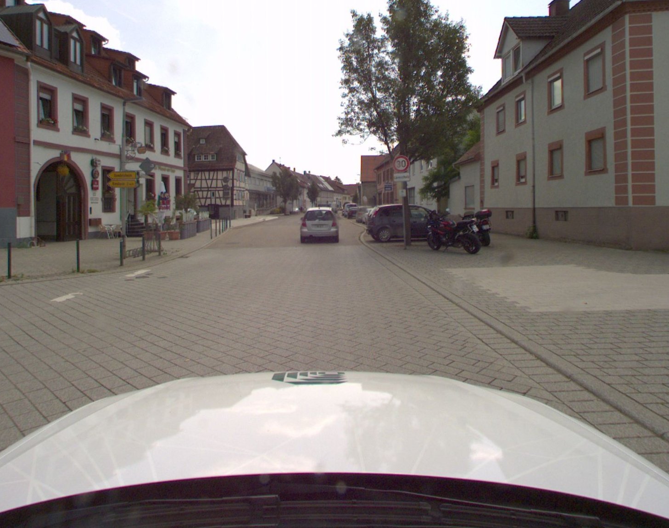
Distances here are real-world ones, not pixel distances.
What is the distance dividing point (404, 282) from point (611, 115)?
9802 millimetres

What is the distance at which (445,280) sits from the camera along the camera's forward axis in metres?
9.34

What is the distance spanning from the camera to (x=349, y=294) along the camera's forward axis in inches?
316

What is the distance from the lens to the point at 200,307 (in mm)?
6929

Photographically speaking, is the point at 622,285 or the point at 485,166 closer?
the point at 622,285

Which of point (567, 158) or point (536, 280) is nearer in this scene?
point (536, 280)

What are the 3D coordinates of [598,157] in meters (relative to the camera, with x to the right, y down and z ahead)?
(8.59, -3.50, 14.91)

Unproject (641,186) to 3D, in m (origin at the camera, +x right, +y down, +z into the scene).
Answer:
(8.76, -2.25, 13.29)

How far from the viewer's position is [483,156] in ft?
83.1

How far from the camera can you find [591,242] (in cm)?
1557

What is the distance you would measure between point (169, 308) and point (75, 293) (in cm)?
258

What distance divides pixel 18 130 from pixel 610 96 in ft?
70.6

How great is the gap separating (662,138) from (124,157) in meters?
24.2

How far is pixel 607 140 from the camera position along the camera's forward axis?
14.2 m

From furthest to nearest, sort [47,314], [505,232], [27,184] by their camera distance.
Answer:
1. [505,232]
2. [27,184]
3. [47,314]

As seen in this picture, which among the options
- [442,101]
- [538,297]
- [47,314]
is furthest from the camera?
[442,101]

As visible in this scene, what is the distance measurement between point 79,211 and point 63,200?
46.1 inches

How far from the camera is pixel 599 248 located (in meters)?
14.2

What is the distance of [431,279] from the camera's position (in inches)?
367

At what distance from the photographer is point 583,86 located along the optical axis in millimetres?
15238

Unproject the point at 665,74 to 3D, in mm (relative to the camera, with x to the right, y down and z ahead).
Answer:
(9402, -5371, 12829)

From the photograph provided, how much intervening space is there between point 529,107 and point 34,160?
21.4m

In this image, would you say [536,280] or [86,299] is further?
[536,280]
